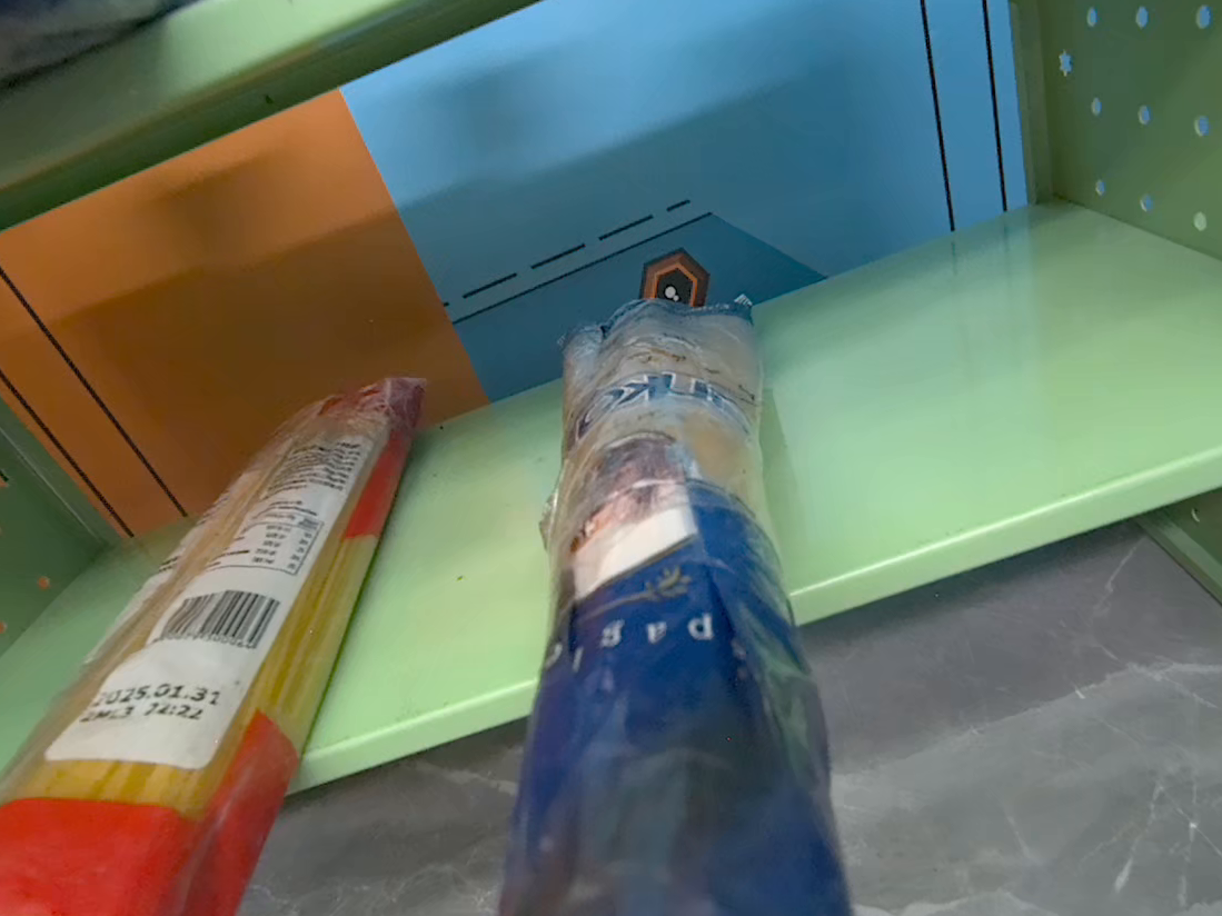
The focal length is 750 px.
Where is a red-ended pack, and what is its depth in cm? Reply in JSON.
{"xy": [154, 752], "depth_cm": 17.0}
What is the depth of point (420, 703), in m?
0.206
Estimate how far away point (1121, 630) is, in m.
0.301
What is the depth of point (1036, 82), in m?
0.320
